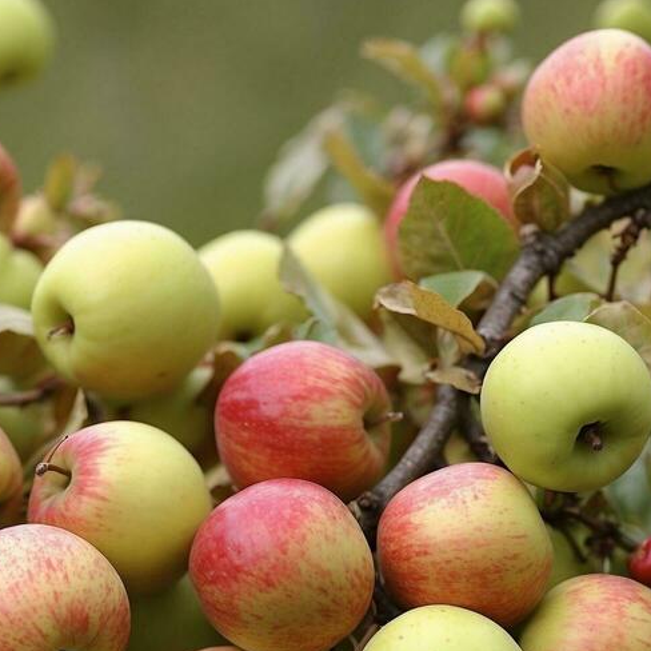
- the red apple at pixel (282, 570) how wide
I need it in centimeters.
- Maybe 5.7 centimeters.
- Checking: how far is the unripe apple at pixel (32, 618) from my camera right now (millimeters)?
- 705 millimeters, roughly.
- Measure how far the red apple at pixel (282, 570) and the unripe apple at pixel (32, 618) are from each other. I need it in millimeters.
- It's about 77 millimeters.
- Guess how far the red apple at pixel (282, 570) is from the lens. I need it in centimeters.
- Looks like 71.2 centimeters.
